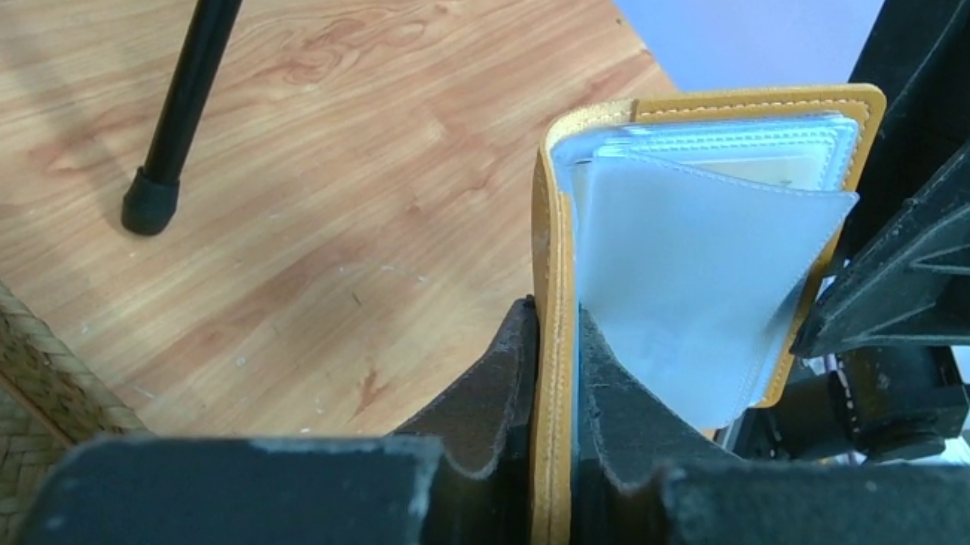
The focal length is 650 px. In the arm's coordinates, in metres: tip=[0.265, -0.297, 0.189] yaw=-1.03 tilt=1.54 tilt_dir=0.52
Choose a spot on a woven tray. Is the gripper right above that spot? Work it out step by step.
Woven tray: at (17, 402)
Going straight down, the gripper lands at: (281, 490)
Offset right in the picture ≈ -0.095 m
Offset up in the picture ≈ 0.009 m
Picture right, in the arm's axes = (cos(yaw), sin(yaw)) = (cos(-1.03), sin(-1.03)) = (0.515, -0.857)
Picture up, in the arm's axes = (-sin(yaw), cos(yaw)) = (0.857, 0.515)
Move = offset right × picture right + offset up × picture up = -0.095 × (0.515, -0.857) + 0.009 × (0.857, 0.515) = (-0.041, 0.086) m
Target = tip + move = (0.265, -0.297) + (-0.041, 0.086) = (0.224, -0.211) m
Length of the move = √((-0.041)² + 0.086²) = 0.095 m
Lined up (within 0.02 m)? 0.095 ≥ 0.02, so no
